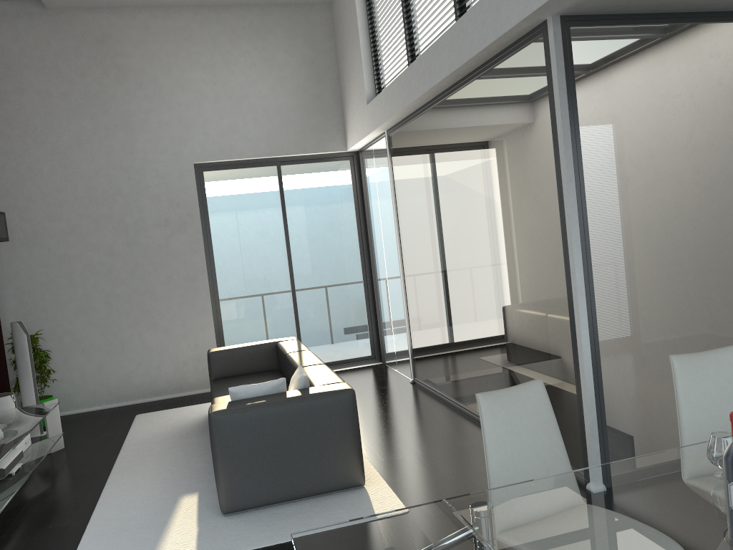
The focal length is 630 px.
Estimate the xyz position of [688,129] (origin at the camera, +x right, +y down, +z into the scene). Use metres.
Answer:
(1.89, -0.86, 3.74)

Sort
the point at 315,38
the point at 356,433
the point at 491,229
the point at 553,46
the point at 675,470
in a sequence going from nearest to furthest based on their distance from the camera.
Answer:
the point at 675,470, the point at 553,46, the point at 356,433, the point at 491,229, the point at 315,38

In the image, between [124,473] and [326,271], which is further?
[326,271]

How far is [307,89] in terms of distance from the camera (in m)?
7.72

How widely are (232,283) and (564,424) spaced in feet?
15.7

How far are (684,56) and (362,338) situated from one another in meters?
5.23

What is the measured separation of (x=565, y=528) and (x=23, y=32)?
24.7 ft

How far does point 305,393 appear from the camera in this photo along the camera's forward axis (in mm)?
4014

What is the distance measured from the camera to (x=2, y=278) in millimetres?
6967

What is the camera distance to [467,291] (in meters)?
5.12

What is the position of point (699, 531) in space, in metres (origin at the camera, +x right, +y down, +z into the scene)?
(0.87, 0.67, 1.66)

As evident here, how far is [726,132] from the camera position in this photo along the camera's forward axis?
12.5 ft

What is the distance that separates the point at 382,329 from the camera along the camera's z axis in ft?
25.9

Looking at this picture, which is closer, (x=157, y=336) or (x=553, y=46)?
(x=553, y=46)

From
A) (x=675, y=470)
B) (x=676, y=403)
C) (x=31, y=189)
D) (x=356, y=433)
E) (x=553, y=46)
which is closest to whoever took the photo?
(x=675, y=470)

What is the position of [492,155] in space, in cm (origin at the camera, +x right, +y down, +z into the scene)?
(88, -83, 440)

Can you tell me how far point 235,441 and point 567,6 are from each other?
310 cm

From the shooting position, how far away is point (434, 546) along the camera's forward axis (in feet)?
5.73

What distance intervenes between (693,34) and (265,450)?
356 centimetres

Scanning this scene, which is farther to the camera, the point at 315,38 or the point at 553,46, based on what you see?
the point at 315,38

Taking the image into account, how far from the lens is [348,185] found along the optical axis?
26.3 feet

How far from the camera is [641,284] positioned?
369 cm

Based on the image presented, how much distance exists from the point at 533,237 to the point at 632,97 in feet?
3.22
